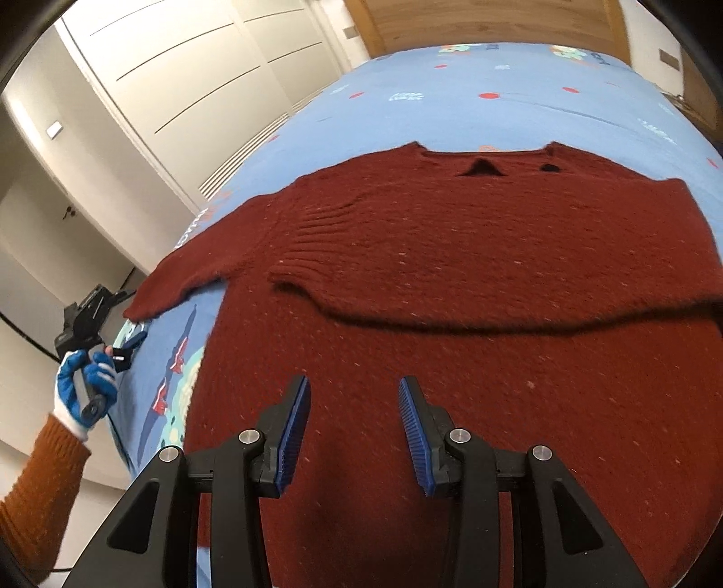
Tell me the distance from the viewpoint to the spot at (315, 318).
In this image, the depth of the spot at (315, 318) is roughly 22.1 cm.
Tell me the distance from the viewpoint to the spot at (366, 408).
In this image, the depth of the spot at (366, 408) is roughly 17.0 cm.
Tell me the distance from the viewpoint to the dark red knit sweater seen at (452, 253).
In this image, the depth of the dark red knit sweater seen at (452, 253) is roughly 19.9 cm.
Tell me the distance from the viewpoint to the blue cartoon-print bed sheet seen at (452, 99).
In this image, the depth of the blue cartoon-print bed sheet seen at (452, 99) is roughly 40.1 cm.
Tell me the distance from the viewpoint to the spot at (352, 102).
In this image, the depth of the spot at (352, 102) is roughly 57.3 cm.
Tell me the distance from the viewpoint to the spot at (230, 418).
In this image, the depth of the spot at (230, 418) is roughly 20.3 cm.
